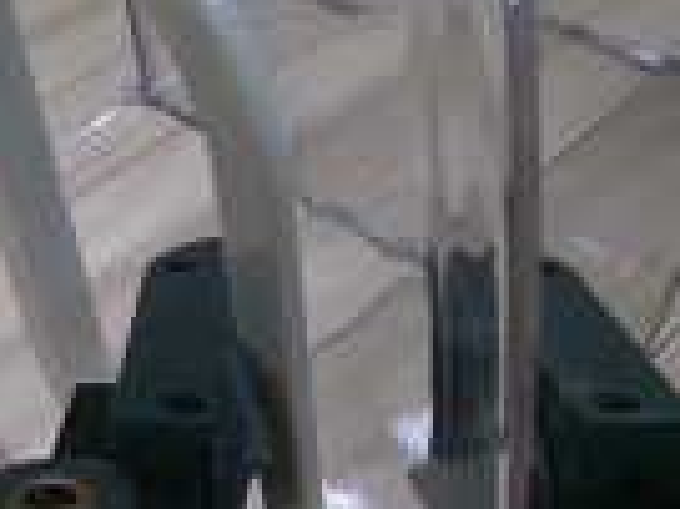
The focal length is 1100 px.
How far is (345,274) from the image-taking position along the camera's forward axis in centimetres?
19.7

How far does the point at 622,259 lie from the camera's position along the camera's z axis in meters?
0.20

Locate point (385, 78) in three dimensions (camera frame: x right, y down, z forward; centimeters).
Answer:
(0.9, -3.8, 24.0)

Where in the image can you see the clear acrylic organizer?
[501,128]

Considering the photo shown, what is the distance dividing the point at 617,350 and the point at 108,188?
0.15 m

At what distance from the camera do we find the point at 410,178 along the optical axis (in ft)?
0.70

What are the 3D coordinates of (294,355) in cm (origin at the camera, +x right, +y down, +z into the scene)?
(-0.4, 0.8, 8.6)

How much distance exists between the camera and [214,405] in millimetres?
76

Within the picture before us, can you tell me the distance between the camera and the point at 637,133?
0.22m

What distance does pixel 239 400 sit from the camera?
0.08 meters

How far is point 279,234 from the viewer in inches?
3.23

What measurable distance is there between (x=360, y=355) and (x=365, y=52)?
91mm

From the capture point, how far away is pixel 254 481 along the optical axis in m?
0.09

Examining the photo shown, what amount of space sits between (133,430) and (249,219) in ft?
0.06
